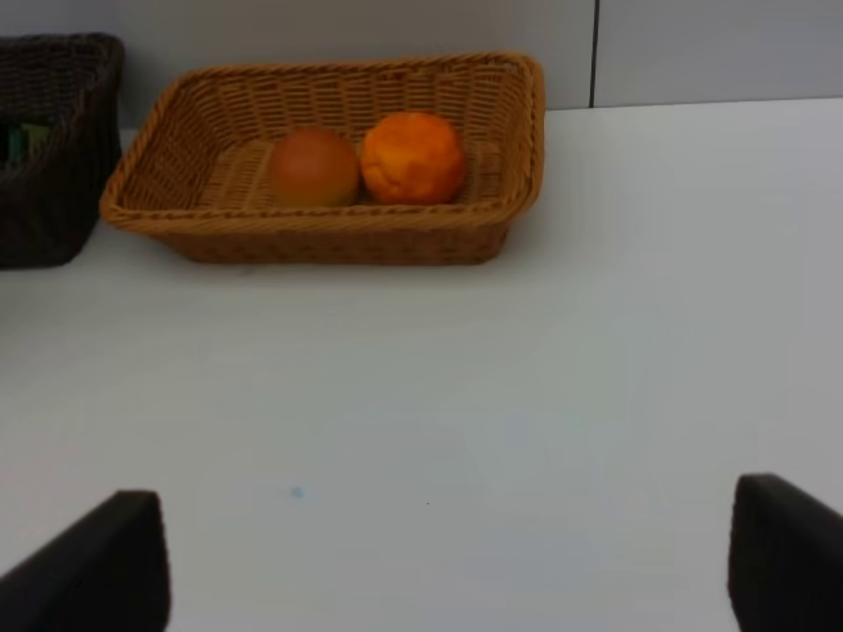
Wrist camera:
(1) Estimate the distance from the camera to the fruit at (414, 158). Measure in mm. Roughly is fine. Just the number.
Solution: 537
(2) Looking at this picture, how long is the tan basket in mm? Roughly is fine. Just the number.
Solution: 295
